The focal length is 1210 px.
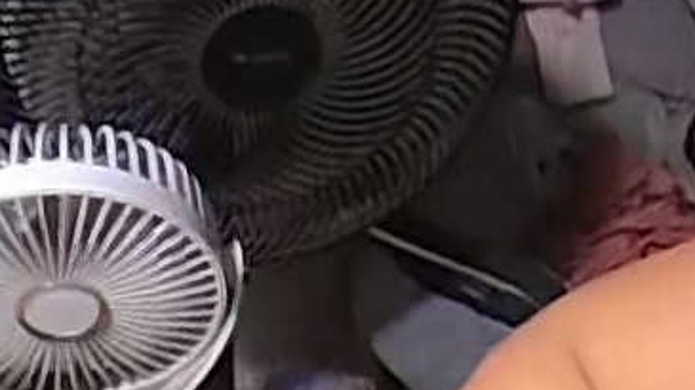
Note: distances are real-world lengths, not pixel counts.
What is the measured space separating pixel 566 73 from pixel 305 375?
56.1 centimetres

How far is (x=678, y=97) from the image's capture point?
1776 mm

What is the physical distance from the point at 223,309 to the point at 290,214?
499 mm

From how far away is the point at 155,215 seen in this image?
0.50 metres

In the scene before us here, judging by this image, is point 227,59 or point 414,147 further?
point 414,147

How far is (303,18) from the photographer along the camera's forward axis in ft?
3.06

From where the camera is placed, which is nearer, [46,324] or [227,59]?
[46,324]

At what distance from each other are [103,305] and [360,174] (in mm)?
526

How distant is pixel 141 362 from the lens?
58.0cm

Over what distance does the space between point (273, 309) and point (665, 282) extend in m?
0.96

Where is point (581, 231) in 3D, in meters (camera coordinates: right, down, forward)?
(0.306, 0.047, 1.643)

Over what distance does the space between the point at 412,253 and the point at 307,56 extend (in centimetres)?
43.8

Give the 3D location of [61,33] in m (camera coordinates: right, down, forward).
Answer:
(-0.235, -0.134, 0.977)

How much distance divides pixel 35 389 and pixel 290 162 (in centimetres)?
45.4

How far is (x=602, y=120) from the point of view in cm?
172.3

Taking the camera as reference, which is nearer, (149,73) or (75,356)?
(75,356)

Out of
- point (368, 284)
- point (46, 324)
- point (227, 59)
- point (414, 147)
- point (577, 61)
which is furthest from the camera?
point (577, 61)

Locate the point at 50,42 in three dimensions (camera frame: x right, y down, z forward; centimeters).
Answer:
(-25.4, -13.0, 101.3)

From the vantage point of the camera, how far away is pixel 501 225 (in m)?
1.69

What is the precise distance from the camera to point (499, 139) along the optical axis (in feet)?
5.33

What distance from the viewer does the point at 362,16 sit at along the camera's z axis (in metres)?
0.94

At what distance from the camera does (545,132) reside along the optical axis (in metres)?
1.69

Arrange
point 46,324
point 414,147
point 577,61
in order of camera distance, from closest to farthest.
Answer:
point 46,324 → point 414,147 → point 577,61
